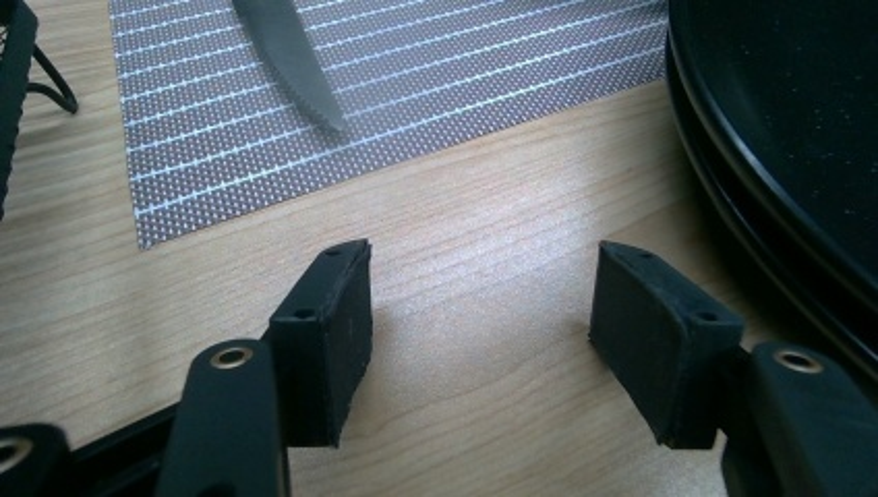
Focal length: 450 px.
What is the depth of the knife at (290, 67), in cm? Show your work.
Actual size ≈ 1.7 cm
Edges: (272, 77), (315, 56)
Size in the image = √((315 - 272)² + (77 - 56)²) = 48 px
Depth = focal length · actual size / size in the image = 450 · 1.7 / 48 = 15.9 cm
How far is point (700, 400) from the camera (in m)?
0.07
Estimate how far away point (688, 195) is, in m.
0.13
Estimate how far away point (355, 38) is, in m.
0.16
